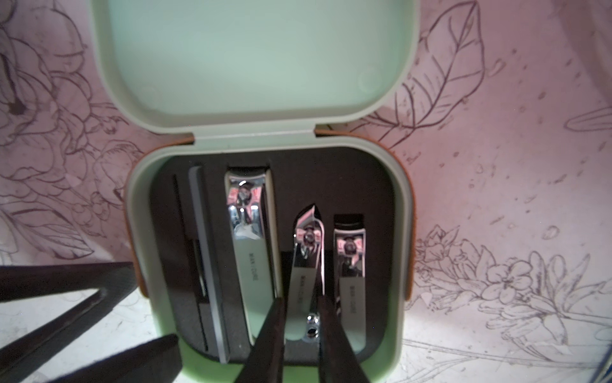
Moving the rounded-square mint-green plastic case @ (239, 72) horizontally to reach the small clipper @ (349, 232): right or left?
Right.
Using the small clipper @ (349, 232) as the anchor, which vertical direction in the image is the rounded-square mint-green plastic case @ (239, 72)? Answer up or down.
Up.
